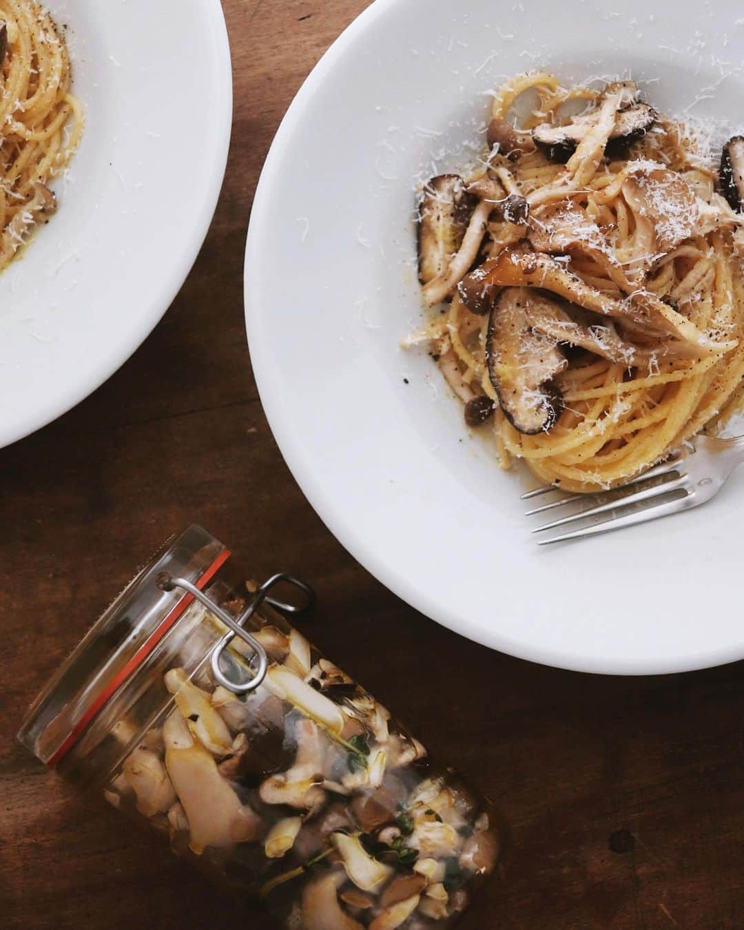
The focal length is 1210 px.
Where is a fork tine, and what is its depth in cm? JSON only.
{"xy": [638, 478], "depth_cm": 42.1}
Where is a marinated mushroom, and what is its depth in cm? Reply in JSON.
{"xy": [523, 366], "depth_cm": 40.9}
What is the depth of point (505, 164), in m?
0.426
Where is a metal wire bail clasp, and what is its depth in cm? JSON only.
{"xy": [241, 621], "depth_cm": 39.5}
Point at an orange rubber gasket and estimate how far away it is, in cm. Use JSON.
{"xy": [136, 660], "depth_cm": 38.1}
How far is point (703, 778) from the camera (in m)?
0.457
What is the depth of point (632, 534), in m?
0.415
